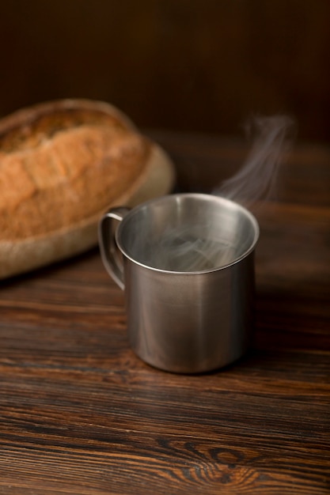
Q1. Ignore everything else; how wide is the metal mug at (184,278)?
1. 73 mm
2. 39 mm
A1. 1.

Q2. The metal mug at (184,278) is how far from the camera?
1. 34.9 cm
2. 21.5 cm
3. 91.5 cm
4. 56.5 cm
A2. 4.

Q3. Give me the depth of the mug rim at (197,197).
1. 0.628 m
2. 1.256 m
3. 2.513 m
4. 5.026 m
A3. 1.

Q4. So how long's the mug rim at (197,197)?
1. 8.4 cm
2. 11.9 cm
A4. 1.

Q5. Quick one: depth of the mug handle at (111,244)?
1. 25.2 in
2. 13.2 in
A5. 1.

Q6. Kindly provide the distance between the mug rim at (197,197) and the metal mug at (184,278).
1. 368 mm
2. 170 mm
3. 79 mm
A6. 3.

